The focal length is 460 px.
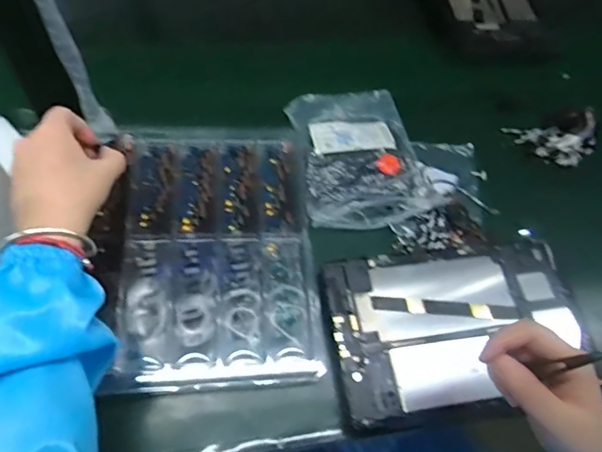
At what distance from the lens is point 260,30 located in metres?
1.00

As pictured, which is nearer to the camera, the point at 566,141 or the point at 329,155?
the point at 329,155

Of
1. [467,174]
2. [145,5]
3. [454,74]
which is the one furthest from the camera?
[145,5]

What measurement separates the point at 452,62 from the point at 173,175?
18.23 inches

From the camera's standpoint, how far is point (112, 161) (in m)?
0.39

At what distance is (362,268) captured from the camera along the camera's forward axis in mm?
448

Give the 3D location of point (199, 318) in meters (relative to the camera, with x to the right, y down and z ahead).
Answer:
(-0.092, 0.084, 0.421)

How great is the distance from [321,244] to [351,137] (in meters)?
0.14

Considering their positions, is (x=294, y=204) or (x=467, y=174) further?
(x=467, y=174)

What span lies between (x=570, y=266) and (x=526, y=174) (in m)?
0.19

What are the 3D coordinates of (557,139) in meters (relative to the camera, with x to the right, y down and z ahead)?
(0.324, -0.110, 0.584)

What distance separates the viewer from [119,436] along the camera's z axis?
1.223 ft

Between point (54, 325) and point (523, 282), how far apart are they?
1.347 feet

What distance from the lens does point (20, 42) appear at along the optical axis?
409 mm

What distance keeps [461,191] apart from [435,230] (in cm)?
6.6

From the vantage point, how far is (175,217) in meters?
0.46

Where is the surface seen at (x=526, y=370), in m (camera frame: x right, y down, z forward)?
(0.143, 0.092, 0.294)

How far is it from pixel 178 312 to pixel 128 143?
7.72 inches

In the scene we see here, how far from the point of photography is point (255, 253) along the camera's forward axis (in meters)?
0.45

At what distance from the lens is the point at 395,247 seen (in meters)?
0.49

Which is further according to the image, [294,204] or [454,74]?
[454,74]

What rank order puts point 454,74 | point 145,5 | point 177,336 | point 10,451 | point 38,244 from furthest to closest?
point 145,5
point 454,74
point 177,336
point 38,244
point 10,451

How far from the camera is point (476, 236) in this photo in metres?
0.50
